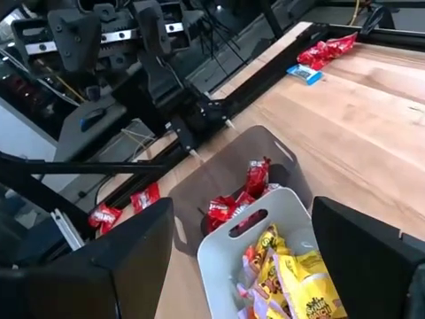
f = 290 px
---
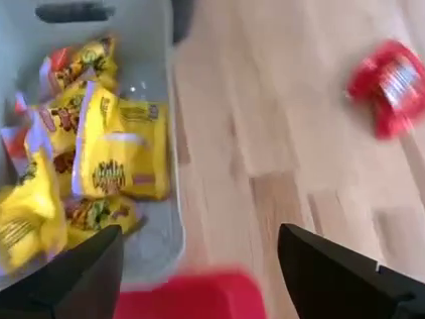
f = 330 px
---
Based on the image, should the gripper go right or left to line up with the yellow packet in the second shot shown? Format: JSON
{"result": "left"}
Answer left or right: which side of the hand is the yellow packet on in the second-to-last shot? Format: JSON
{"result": "right"}
